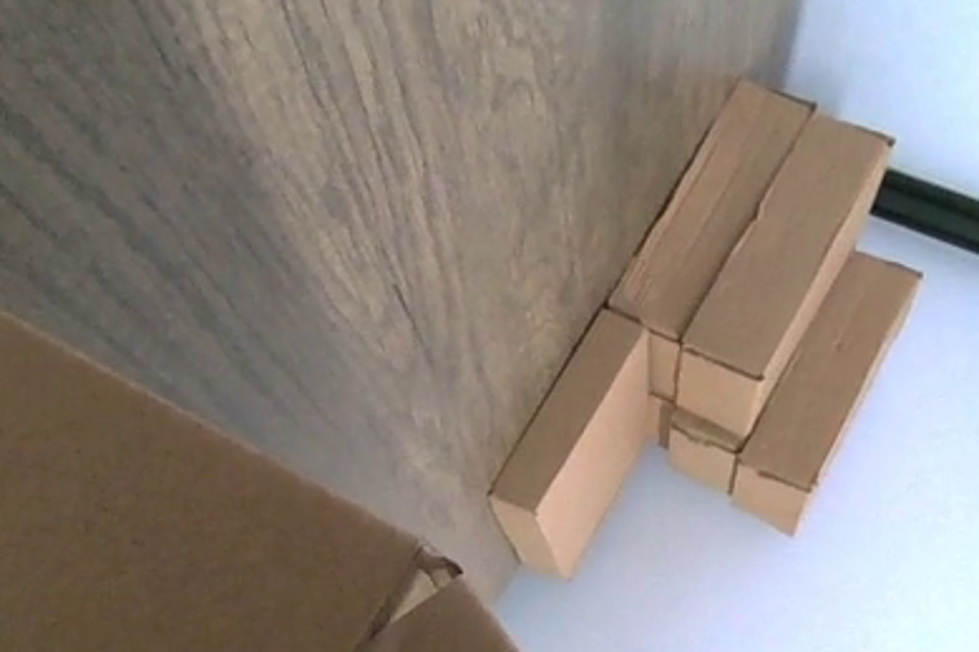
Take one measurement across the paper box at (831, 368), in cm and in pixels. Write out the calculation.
Physical size ≈ 19.6 cm
Opposite edges: (757, 514), (885, 263)
Size in the image = √((885 - 757)² + (514 - 263)²) = 282 px
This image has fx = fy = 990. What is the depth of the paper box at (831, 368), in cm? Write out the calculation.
Distance = focal length × physical size / size in the image = 990 × 19.6 / 282 = 68.8 cm
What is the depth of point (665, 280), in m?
0.607
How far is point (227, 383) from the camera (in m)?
0.294
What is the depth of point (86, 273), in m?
0.223
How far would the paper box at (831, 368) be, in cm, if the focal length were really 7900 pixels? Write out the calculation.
Distance = focal length × physical size / size in the image = 7900 × 19.6 / 282 = 549.1 cm
